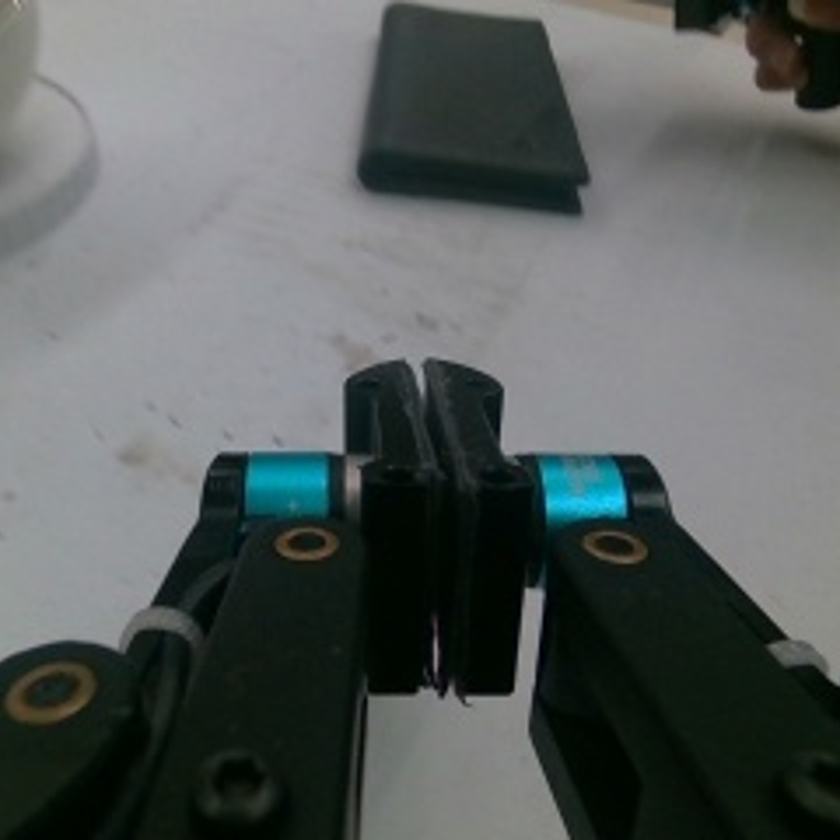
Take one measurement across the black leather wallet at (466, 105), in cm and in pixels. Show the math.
Actual size: about 8.8 cm
Endpoints: (373, 95), (568, 117)
Size in pixels = sqrt((568 - 373)^2 + (117 - 95)^2) = 196 px
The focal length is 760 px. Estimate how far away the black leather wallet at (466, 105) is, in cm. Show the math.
Distance from the camera = focal length * actual size / size in pixels = 760 * 8.8 / 196 = 34.1 cm
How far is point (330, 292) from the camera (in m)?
0.265
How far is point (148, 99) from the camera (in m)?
0.361
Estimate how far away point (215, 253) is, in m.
0.276
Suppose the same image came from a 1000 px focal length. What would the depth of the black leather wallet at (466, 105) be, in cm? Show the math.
Distance from the camera = focal length * actual size / size in pixels = 1000 * 8.8 / 196 = 44.9 cm
